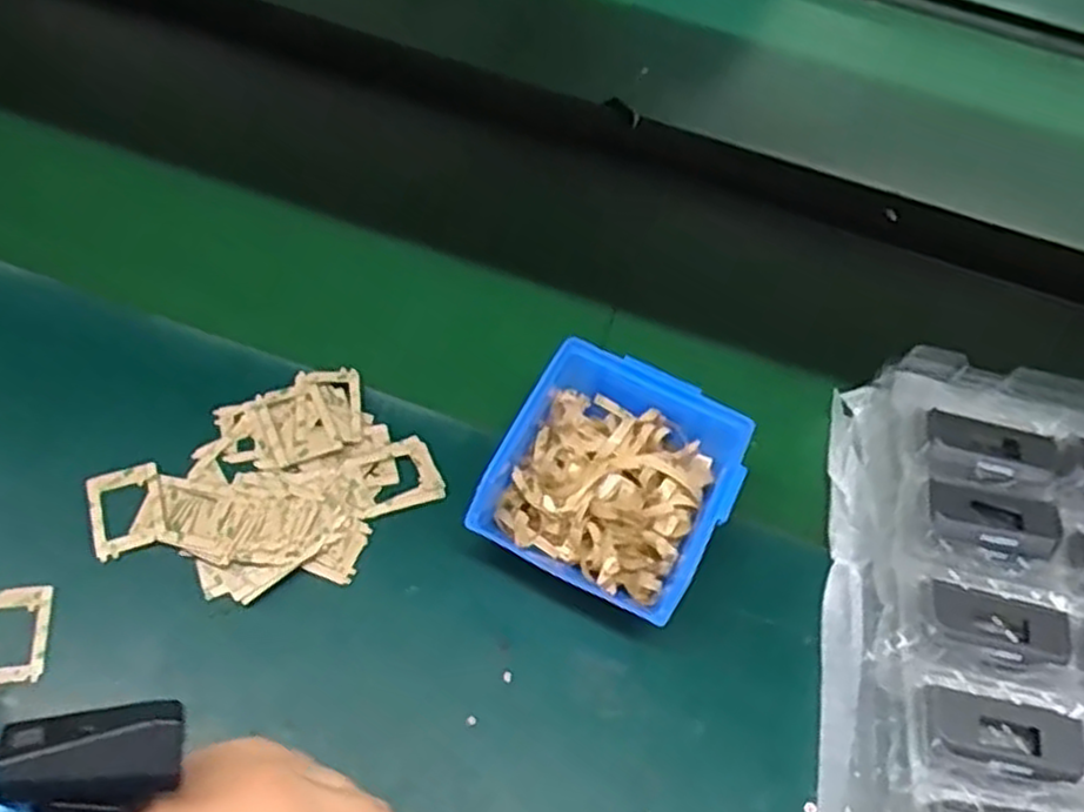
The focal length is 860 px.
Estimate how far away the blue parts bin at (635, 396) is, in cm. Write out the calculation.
Edges: (521, 406), (727, 521)
Physical size ≈ 13.7 cm
Size in pixels = √((727 - 521)² + (521 - 406)²) = 236 px
Distance = focal length · physical size / size in pixels = 860 · 13.7 / 236 = 49.9 cm
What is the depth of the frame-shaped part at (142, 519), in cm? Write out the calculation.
Edges: (118, 469), (118, 558)
Physical size ≈ 5.1 cm
Size in pixels = 558 - 469 = 89 px
Distance = focal length · physical size / size in pixels = 860 · 5.1 / 89 = 49.3 cm
